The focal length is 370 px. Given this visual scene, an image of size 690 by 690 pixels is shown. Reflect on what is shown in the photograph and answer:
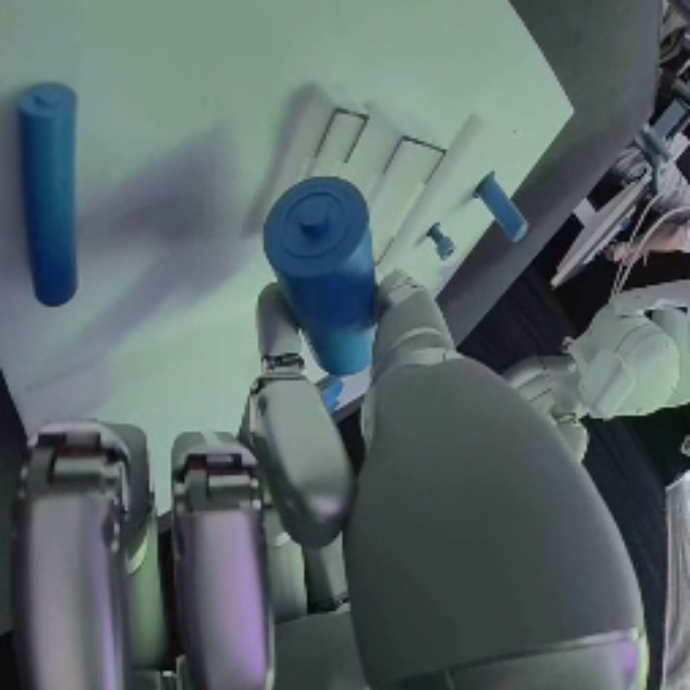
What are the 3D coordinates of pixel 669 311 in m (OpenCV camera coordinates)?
(0.352, -0.040, 0.305)

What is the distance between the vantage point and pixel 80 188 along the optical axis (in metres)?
0.089

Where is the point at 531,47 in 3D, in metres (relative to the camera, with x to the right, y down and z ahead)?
(0.105, -0.142, 0.174)

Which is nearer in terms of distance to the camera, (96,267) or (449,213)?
(96,267)

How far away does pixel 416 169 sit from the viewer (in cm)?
16.6

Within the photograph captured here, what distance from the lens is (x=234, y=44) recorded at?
0.092 meters

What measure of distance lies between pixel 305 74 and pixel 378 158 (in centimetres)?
4.3

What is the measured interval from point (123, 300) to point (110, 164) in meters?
0.050

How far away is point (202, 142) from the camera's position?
10.9 centimetres

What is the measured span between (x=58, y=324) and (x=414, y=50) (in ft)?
0.526

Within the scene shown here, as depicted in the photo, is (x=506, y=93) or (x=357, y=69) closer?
(x=357, y=69)

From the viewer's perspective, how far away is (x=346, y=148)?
13.5 cm

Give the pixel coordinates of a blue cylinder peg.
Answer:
(327, 264)

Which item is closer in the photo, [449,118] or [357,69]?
[357,69]

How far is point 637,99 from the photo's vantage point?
0.367m

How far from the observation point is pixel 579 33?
191 mm

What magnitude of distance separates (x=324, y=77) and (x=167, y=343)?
0.380 feet

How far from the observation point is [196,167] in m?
0.114
